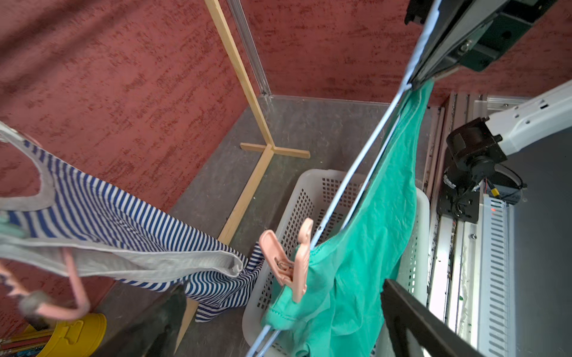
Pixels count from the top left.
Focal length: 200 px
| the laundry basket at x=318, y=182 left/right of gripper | Right. |
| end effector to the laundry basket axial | 15 inches. |
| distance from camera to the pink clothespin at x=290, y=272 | 5 inches. |
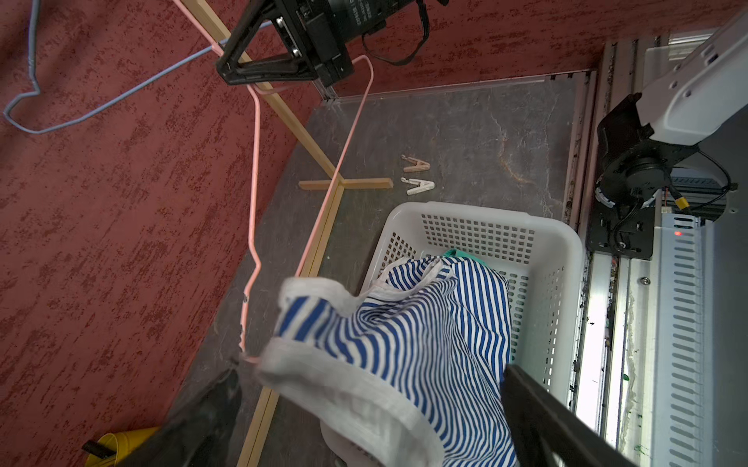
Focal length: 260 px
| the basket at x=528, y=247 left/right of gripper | Right. |
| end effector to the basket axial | 10 inches. |
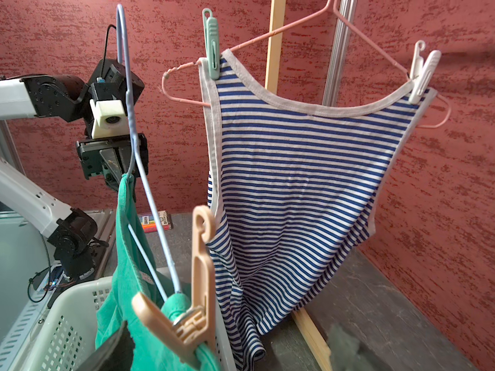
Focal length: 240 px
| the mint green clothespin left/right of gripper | Left. |
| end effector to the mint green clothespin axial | 10 inches. |
